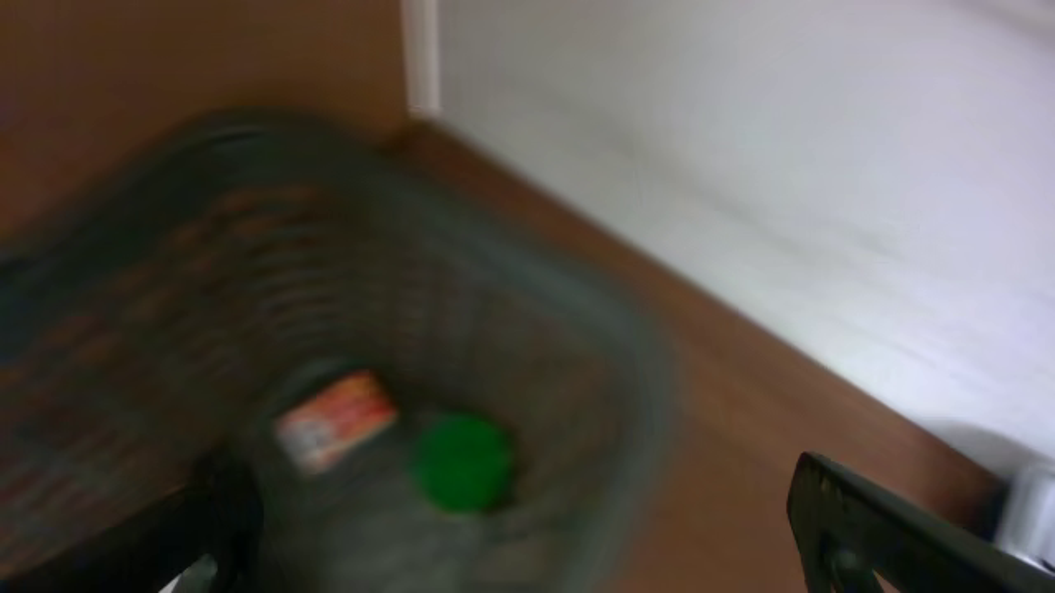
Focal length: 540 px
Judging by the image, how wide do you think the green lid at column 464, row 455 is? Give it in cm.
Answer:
7.2 cm
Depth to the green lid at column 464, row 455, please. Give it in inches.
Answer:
15.4 in
